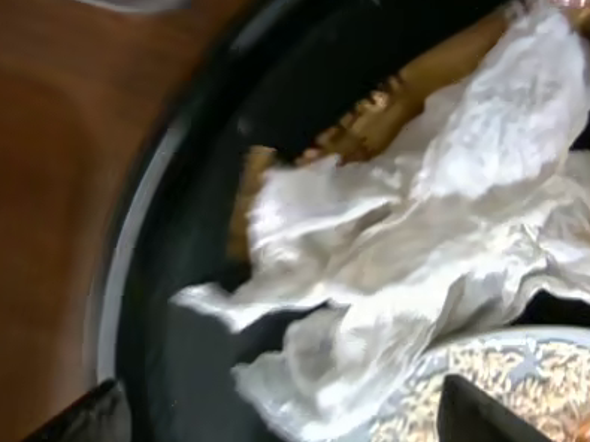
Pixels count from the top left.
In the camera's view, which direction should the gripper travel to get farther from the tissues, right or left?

left

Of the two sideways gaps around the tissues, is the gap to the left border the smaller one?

no

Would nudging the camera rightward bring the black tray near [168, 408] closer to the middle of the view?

no

